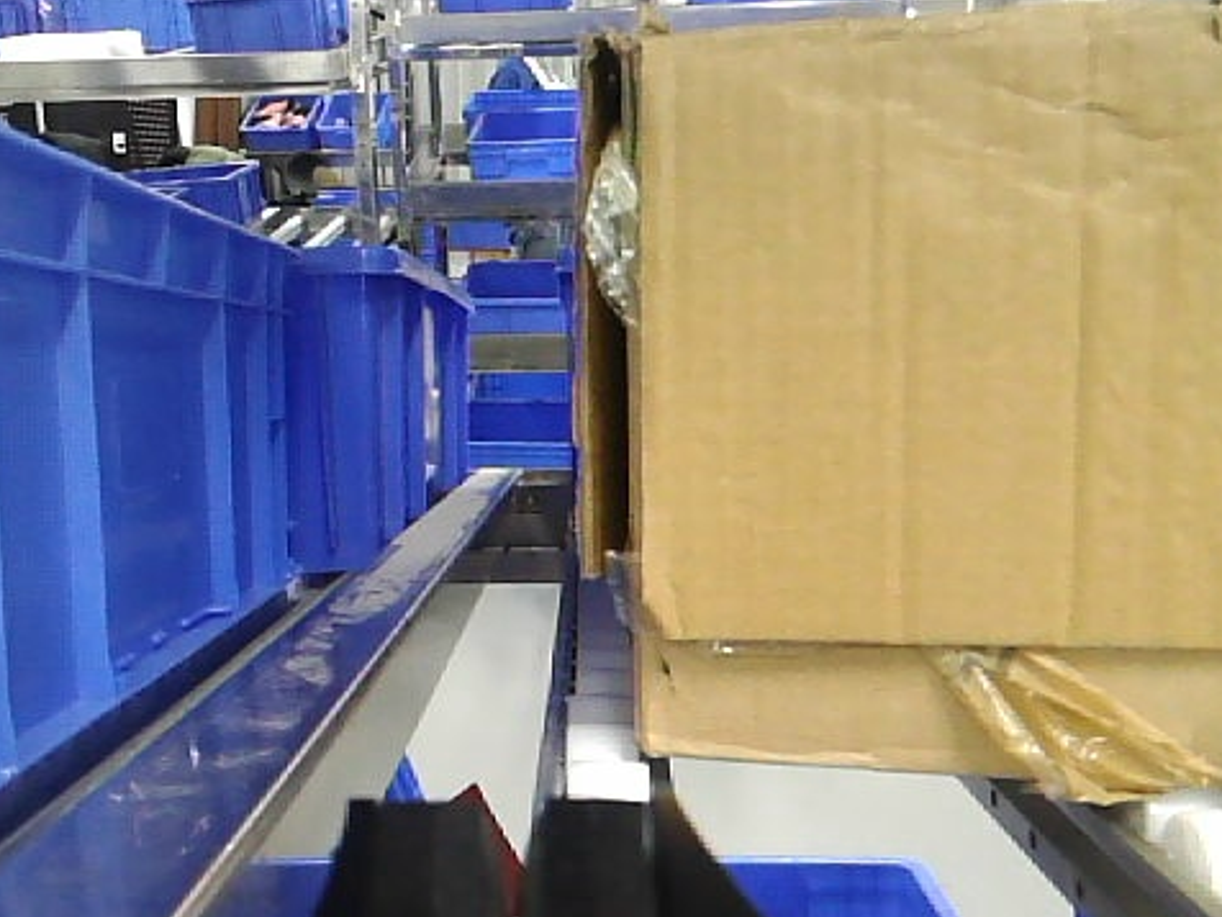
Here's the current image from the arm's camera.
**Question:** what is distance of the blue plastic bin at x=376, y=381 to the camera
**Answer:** Somewhere near 666 mm.

